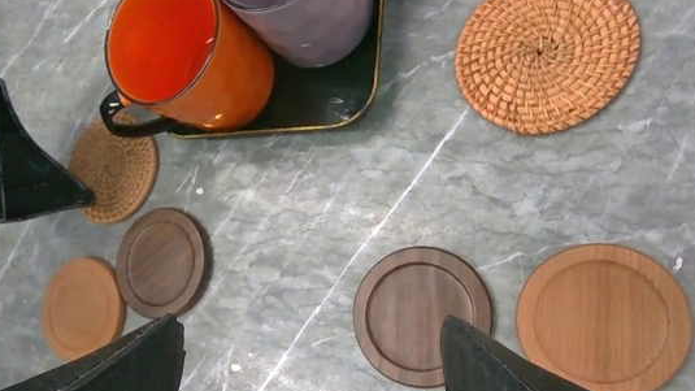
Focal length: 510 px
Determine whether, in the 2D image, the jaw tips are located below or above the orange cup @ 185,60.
below
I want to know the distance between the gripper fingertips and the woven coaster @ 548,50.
26.7 cm
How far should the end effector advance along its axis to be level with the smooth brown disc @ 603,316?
8.1 cm
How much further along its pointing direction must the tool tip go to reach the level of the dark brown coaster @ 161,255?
18.4 cm
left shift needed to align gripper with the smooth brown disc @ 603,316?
no
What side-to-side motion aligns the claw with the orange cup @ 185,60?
left by 10.4 cm
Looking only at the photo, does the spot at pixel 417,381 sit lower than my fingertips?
yes
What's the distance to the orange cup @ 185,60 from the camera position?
37.7 cm
